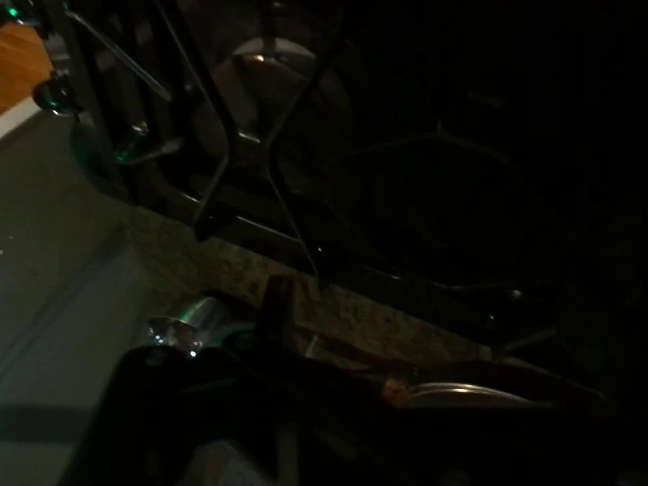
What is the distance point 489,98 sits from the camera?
22.7 centimetres

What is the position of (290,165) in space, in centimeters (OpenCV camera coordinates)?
(-2.0, -4.8, 30.5)

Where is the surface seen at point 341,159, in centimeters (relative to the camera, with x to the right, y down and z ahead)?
(1.0, -4.8, 28.6)

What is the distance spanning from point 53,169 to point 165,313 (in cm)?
49.1

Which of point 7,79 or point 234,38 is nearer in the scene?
point 234,38

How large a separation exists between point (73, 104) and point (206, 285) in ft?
0.73

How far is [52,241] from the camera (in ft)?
2.67

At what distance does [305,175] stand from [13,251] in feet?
2.24

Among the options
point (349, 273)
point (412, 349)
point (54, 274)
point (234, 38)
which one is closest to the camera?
point (234, 38)

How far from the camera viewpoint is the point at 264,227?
0.38 m

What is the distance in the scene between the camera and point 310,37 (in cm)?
25.2

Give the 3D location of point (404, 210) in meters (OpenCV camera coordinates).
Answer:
(0.048, -0.020, 0.296)

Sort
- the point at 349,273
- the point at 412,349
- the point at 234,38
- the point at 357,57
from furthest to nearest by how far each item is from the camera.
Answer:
1. the point at 412,349
2. the point at 349,273
3. the point at 234,38
4. the point at 357,57

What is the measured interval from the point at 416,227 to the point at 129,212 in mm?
329

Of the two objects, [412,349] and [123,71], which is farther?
[412,349]

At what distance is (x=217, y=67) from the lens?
0.29 meters

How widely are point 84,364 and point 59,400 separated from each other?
0.186 feet

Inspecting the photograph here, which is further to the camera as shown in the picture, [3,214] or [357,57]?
[3,214]

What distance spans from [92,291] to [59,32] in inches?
20.52

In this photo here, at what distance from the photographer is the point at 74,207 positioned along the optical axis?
852 millimetres

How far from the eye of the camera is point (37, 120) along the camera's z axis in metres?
0.93

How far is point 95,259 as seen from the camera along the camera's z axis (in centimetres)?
81.0

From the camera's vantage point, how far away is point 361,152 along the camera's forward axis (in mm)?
277
